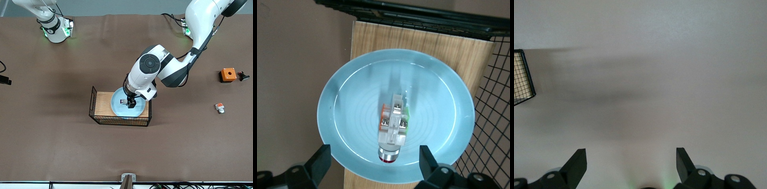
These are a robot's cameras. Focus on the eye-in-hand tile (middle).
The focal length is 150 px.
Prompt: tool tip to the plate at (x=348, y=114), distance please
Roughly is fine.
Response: 6 centimeters

